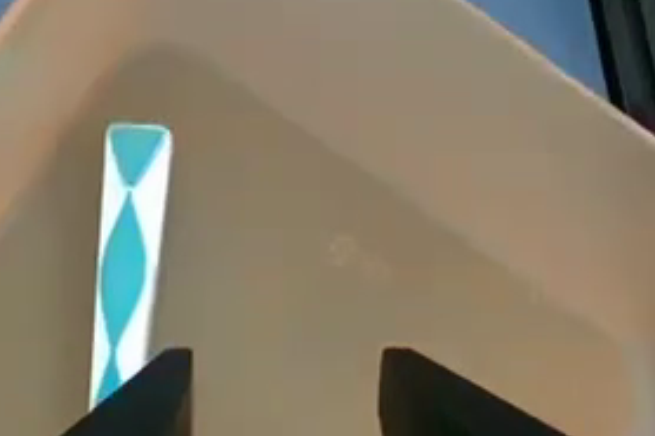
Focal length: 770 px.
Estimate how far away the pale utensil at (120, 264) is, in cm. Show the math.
True size: about 1.3 cm
Edges: (97, 263), (156, 267)
Size in the image = sqrt((156 - 97)^2 + (267 - 263)^2) = 59 px
Distance = focal length * true size / size in the image = 770 * 1.3 / 59 = 17.0 cm
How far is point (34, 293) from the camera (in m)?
0.173
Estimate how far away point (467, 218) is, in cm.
19.7
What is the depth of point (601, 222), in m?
0.179
